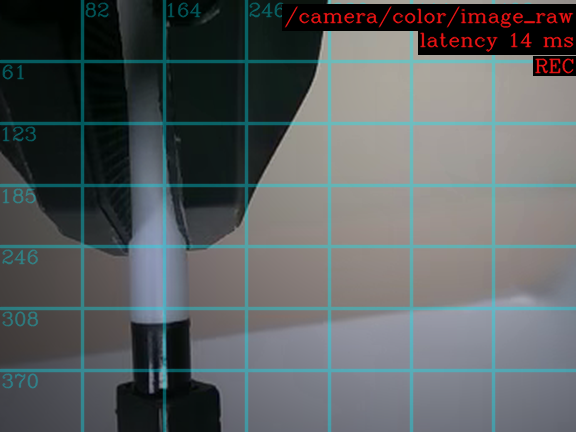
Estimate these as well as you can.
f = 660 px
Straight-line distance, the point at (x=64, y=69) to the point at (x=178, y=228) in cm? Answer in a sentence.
It's about 3.6 cm.
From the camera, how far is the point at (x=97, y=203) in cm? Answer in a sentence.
It's 7.4 cm away.
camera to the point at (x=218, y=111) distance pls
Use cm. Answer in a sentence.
The point at (x=218, y=111) sits about 6.5 cm away.
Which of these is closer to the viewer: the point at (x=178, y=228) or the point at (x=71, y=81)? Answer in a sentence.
Pretty sure it's the point at (x=71, y=81).
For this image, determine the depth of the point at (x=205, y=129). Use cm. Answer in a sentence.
It's 6.7 cm away.
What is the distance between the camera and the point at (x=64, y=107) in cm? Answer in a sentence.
It's about 6.3 cm away.
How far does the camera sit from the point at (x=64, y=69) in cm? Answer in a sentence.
That's 6.0 cm.
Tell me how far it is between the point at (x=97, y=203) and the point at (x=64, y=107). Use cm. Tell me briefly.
Just about 1.5 cm.
